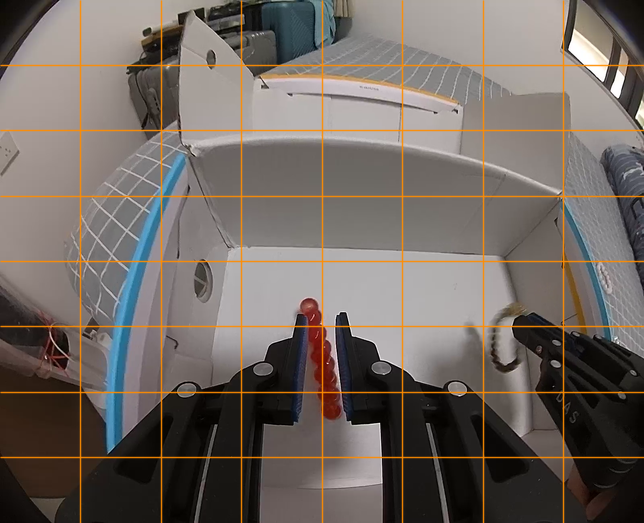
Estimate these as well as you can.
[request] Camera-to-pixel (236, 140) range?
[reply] 0.136m, roughly.
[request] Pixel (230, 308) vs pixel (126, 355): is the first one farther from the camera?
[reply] yes
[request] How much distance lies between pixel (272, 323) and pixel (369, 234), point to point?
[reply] Straight line: 0.117m.
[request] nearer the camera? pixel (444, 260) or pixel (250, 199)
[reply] Pixel (250, 199) is nearer.
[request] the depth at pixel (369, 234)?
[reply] 0.223m from the camera.
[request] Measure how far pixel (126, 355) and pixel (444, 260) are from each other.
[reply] Approximately 0.278m.
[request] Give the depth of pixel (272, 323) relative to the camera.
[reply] Approximately 0.205m.
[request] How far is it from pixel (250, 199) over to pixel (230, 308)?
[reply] I'd say 0.097m.
